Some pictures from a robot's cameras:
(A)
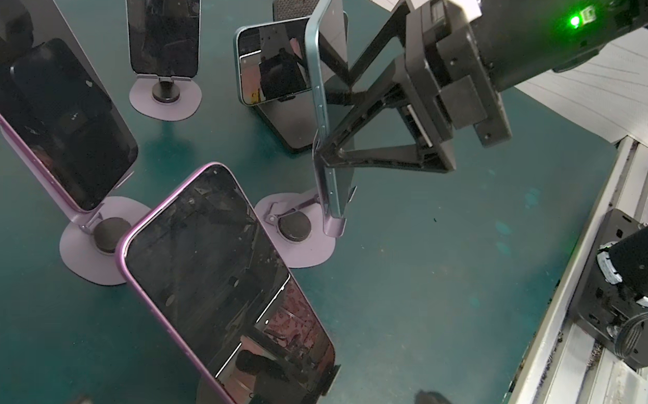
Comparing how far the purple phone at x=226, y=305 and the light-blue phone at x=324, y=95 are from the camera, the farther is the light-blue phone.
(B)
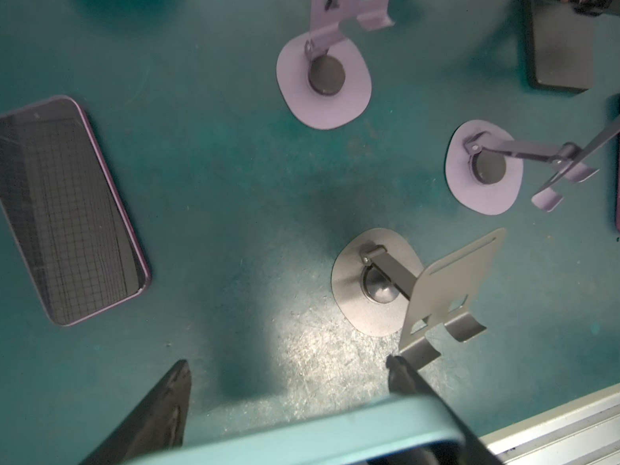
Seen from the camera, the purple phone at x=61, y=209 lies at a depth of 18 cm.
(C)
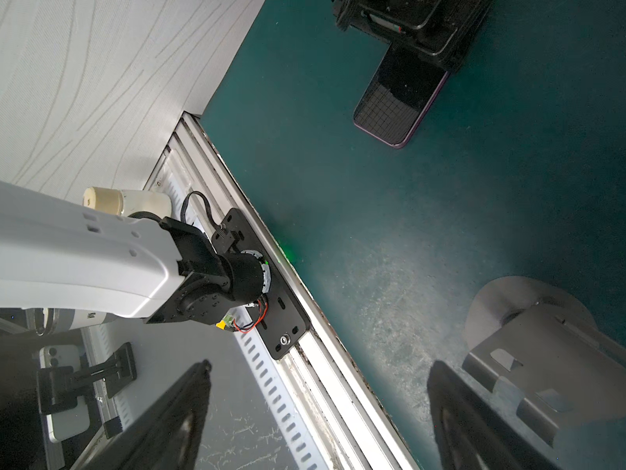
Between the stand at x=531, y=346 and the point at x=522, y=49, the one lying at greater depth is the point at x=522, y=49.
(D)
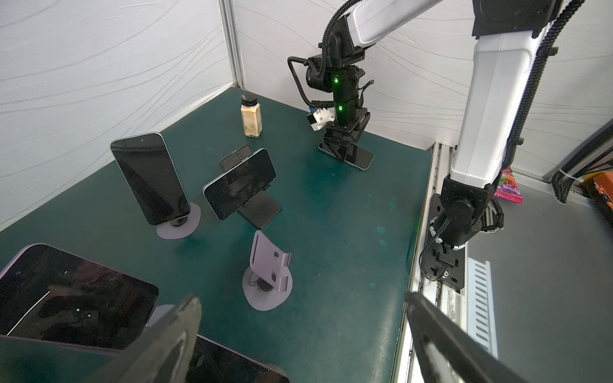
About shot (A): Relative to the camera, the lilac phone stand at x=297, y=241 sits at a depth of 34 cm.
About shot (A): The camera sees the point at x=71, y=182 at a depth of 21 cm.
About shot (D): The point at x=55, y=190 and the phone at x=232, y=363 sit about 57 cm from each other.
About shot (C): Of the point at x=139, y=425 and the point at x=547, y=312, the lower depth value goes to the point at x=139, y=425.
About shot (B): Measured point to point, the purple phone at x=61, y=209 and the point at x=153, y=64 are 13 cm apart.
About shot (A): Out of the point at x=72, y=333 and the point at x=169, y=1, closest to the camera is the point at x=72, y=333.
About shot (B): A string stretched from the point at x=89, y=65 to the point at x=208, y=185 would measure 13 cm.
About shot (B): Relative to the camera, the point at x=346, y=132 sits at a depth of 24 cm.
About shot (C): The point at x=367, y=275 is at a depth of 29 cm.
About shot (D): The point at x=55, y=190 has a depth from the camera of 48 cm.
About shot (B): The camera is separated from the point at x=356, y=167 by 24 cm.
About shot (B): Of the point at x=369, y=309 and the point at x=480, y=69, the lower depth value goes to the point at x=369, y=309.
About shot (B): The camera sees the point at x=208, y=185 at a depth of 21 cm.
